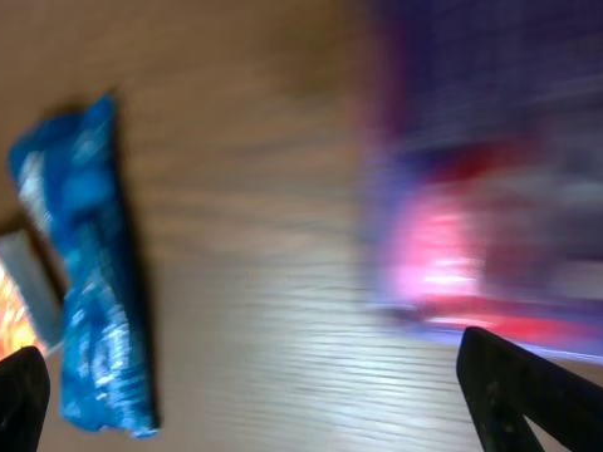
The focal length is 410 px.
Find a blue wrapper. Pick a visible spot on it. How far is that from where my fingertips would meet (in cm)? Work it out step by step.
Where the fingertips would meet: at (240, 374), depth ≈ 9.5 cm
Blue wrapper: at (59, 158), depth ≈ 18.5 cm
Forward = object depth - fingertip depth = 18.5 - 9.5 = 9.0 cm
Right of the fingertips ≈ -8.2 cm
Down from the fingertips ≈ -6.5 cm
Distance = √(forward² + right² + down²) = √(9.0² + (-8.2)² + (-6.5)²) = 13.8 cm
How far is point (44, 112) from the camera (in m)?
0.223
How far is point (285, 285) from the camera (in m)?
0.195
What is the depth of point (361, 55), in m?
0.158
